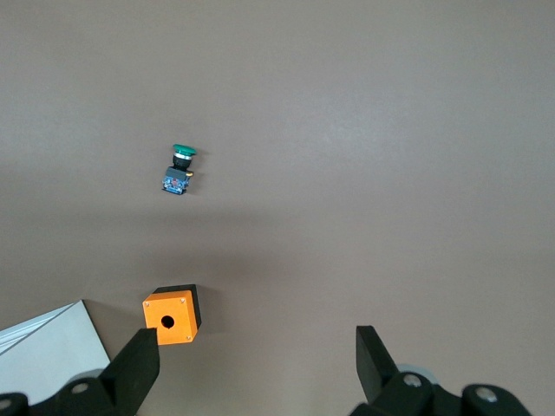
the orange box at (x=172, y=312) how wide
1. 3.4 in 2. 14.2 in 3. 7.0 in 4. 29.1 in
1. 3.4 in
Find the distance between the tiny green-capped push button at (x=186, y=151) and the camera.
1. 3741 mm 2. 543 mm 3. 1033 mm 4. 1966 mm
2. 543 mm
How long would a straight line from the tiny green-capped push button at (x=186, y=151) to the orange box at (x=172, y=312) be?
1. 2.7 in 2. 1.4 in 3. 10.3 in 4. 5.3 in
3. 10.3 in
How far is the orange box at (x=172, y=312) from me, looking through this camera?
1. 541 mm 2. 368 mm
1. 541 mm
